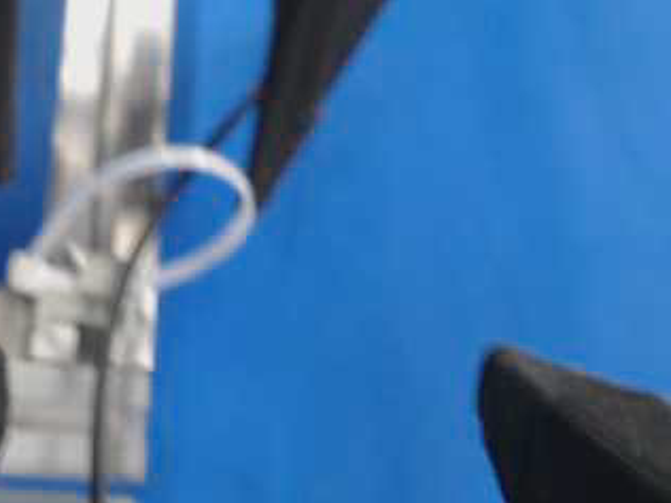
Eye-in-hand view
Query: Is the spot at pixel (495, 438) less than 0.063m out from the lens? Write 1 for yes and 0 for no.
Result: 0
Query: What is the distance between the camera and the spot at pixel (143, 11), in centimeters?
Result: 39.7cm from the camera.
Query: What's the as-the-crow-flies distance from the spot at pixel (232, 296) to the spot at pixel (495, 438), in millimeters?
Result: Best guess: 223mm.
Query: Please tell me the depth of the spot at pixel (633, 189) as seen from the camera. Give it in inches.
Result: Roughly 16.6in.
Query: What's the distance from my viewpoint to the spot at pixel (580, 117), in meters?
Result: It's about 0.436m away.
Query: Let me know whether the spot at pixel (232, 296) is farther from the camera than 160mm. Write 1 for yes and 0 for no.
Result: 1
